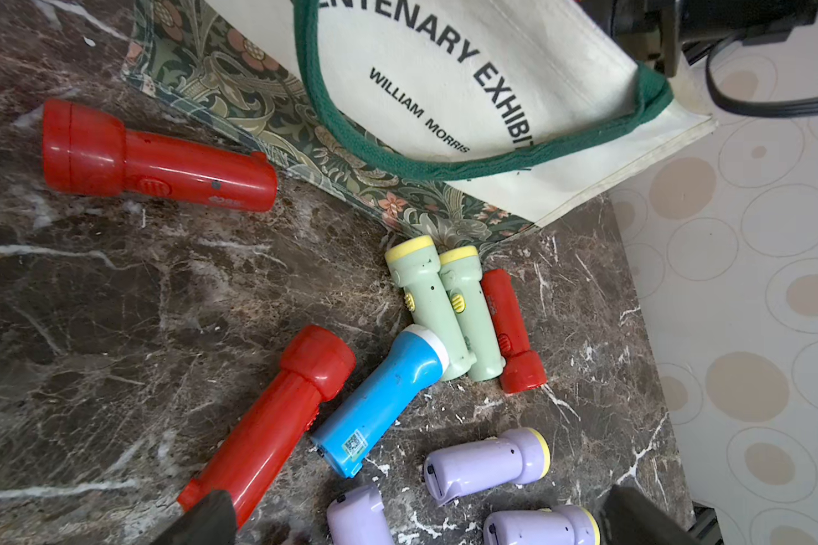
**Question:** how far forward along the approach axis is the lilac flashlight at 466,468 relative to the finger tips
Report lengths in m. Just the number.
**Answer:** 0.147

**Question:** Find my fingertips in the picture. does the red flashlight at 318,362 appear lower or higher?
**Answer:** Higher.

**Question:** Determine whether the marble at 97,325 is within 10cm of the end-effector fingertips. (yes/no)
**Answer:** No.

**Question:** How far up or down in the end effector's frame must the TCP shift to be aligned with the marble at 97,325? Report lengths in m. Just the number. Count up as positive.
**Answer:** -0.020

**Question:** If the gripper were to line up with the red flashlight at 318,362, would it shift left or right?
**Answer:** left

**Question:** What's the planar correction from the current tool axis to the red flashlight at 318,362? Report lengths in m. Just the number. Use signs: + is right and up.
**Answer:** [-0.064, -0.055]

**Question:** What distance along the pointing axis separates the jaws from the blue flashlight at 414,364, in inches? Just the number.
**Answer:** 6.8

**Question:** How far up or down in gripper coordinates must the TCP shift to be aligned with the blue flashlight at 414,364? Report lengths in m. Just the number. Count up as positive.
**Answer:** -0.084

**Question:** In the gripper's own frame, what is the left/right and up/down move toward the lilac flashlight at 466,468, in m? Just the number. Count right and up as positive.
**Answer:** [0.038, -0.161]

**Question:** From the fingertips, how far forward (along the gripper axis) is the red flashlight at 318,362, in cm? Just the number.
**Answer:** 13.6

